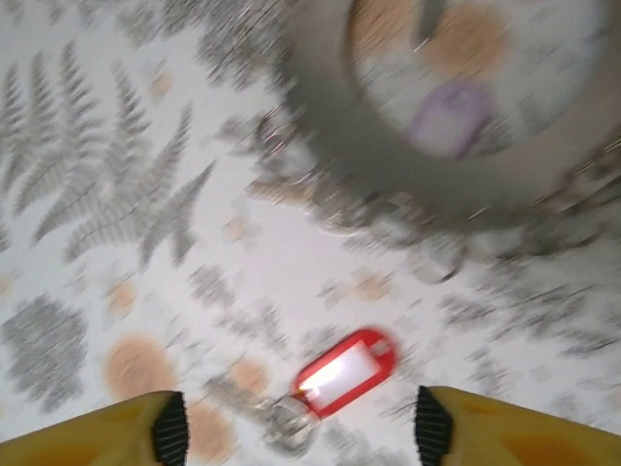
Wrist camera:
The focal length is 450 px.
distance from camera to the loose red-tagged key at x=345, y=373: 18.8 cm
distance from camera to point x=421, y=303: 17.8 cm
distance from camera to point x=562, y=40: 15.8 cm
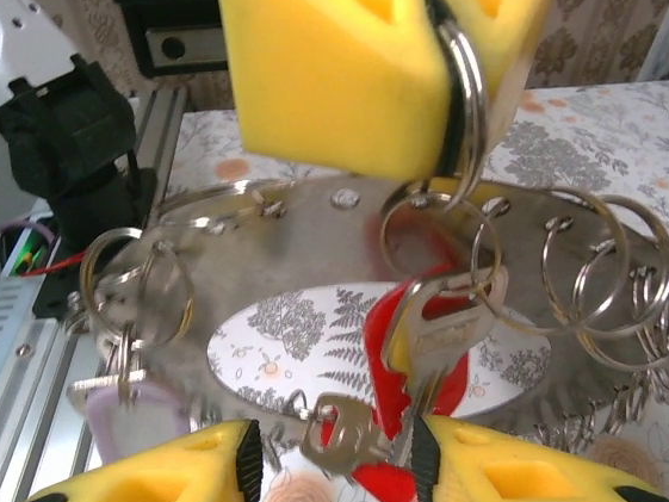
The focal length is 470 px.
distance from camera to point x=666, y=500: 6.0 cm
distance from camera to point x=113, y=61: 63.0 cm
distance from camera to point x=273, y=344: 34.3 cm
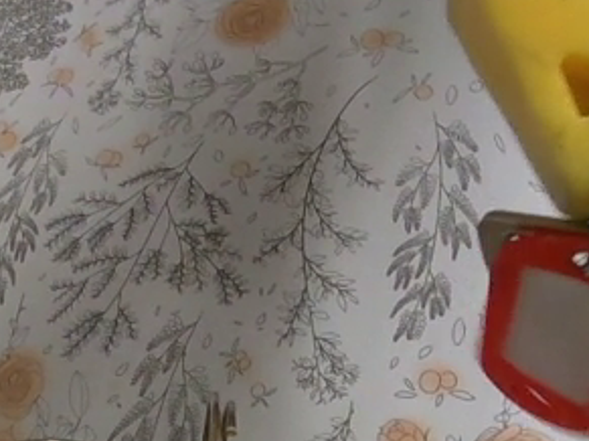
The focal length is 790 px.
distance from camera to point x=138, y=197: 36.4 cm
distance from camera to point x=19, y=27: 44.6 cm
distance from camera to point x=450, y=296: 31.4 cm
